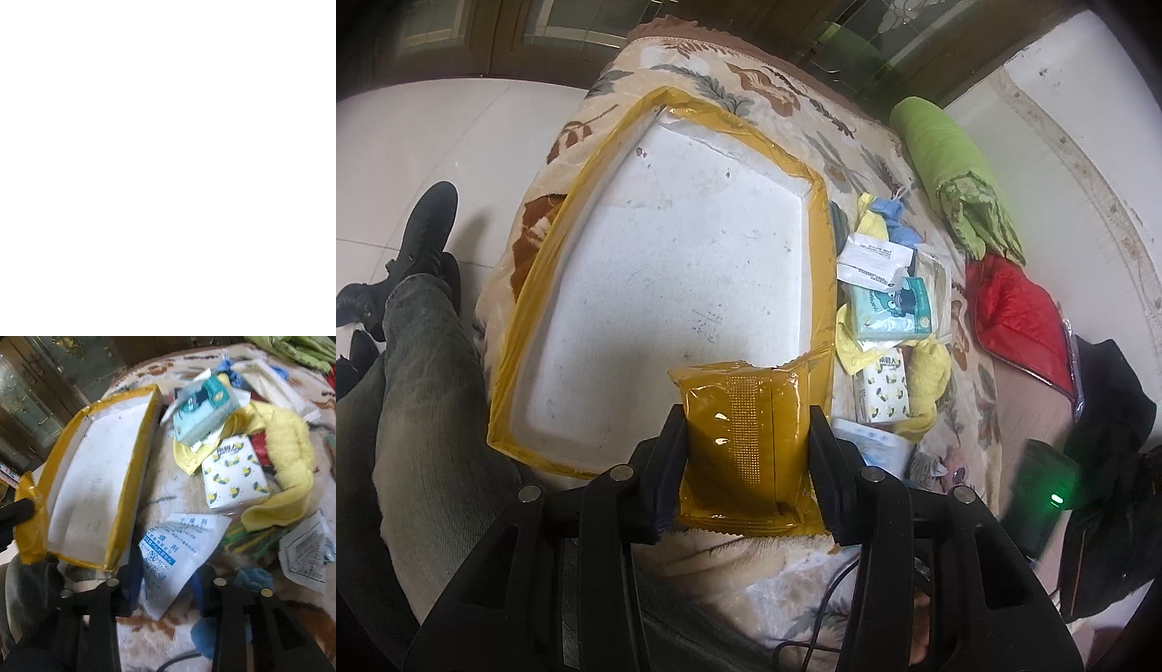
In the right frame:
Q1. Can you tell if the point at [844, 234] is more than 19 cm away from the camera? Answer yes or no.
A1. yes

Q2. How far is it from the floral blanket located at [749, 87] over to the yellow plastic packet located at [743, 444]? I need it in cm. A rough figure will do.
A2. about 45 cm

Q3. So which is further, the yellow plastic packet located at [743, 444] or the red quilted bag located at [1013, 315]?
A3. the red quilted bag

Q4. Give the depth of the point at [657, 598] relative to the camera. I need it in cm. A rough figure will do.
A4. about 13 cm

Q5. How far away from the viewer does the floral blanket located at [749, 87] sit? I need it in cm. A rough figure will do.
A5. about 34 cm

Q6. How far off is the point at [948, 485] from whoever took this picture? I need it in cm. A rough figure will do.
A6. about 29 cm

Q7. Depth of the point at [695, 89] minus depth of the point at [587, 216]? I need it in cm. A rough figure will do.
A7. about 11 cm

